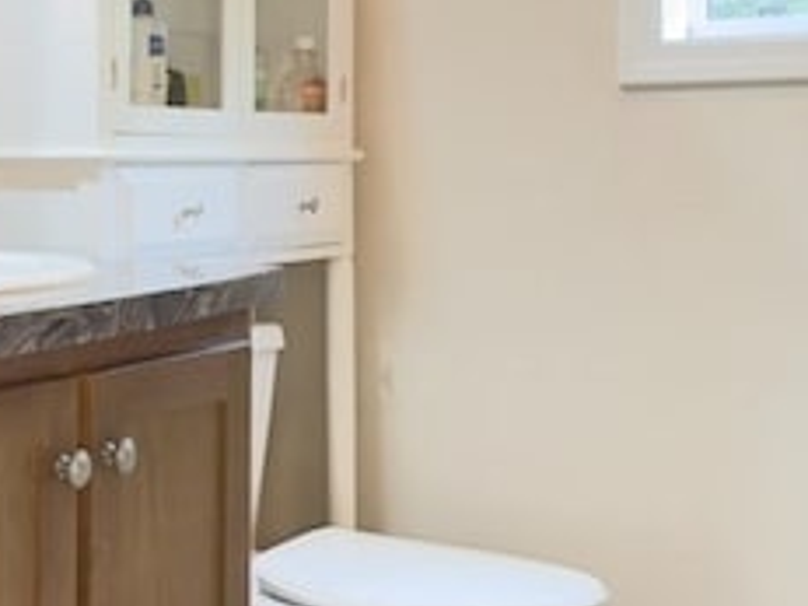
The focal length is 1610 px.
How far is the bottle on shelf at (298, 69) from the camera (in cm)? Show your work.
Edge pixels: (301, 35), (301, 113)
Real span ≈ 12.4 cm
Span in pixels = 113 - 35 = 78 px
Depth = focal length × real span / span in pixels = 1610 × 12.4 / 78 = 255.9 cm
